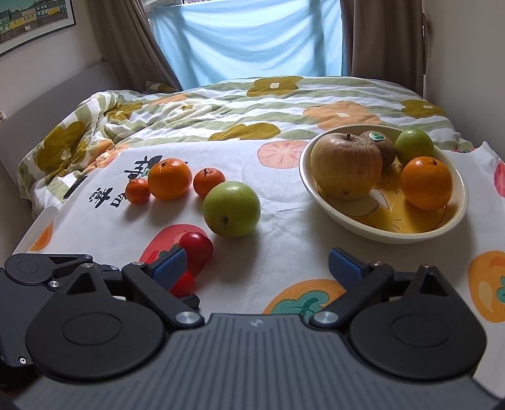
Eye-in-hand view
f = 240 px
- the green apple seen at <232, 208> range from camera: 20.7 cm.
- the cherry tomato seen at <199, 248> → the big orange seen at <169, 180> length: 10.8 cm.
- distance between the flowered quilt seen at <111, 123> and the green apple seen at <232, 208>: 114.3 cm.
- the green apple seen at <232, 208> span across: 5.4 cm.
